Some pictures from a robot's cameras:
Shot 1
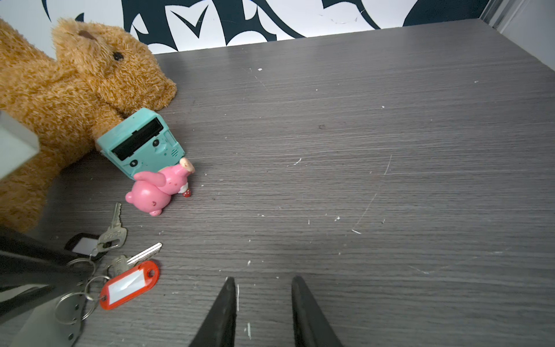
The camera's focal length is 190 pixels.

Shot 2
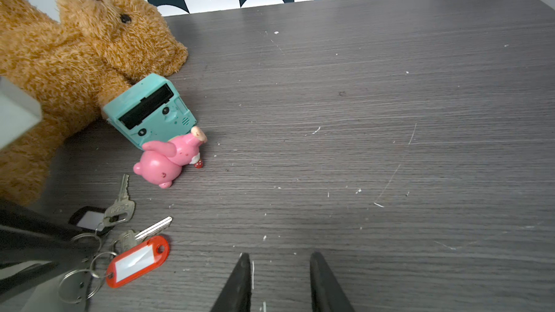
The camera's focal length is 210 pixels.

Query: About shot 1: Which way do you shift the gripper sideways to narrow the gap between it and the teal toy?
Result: left
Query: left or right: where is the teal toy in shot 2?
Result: left
